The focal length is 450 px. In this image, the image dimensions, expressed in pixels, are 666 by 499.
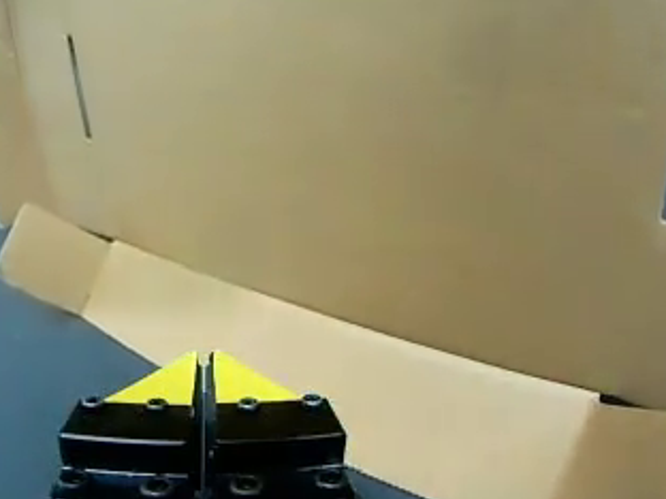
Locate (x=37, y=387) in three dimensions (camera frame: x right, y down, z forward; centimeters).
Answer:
(-10.7, 5.7, 13.9)

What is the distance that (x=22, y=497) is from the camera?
4.02 inches

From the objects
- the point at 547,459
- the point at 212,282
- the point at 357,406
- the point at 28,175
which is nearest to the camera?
the point at 547,459

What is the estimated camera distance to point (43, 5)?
0.137 m

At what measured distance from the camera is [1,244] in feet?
0.730

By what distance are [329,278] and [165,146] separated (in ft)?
0.235

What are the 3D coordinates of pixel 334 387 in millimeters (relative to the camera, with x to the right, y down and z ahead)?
(2, 41, 131)

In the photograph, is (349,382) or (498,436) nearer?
(498,436)

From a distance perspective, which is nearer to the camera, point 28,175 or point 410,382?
point 410,382

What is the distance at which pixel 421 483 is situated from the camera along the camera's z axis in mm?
106

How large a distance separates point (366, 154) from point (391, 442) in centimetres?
7.7

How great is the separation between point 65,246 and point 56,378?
6.0 centimetres

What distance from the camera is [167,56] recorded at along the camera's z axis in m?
0.124

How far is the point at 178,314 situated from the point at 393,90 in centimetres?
11.1

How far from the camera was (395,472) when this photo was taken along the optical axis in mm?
110

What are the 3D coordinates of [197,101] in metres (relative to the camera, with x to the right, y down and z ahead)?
(-0.040, -0.045, 0.128)

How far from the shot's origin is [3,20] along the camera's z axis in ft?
0.488

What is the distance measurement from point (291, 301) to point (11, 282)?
118 mm

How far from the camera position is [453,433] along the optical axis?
0.113 metres

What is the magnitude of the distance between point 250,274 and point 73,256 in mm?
85

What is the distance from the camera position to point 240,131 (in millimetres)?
126

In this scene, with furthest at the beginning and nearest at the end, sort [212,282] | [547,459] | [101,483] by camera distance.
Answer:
1. [212,282]
2. [547,459]
3. [101,483]
